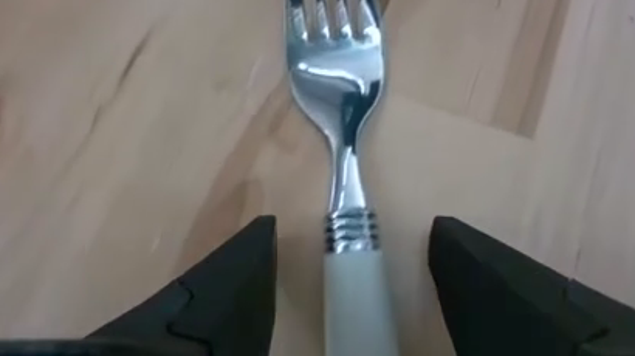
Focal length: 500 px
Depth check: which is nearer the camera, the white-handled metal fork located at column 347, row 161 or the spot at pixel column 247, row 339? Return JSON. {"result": "spot at pixel column 247, row 339"}
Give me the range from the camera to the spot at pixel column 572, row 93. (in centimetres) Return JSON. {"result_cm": 10.4}
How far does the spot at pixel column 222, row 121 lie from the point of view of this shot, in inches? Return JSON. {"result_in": 4.2}
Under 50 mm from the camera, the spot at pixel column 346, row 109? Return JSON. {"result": false}
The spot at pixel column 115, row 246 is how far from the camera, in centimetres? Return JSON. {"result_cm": 10.0}
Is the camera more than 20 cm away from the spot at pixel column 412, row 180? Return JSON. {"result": false}
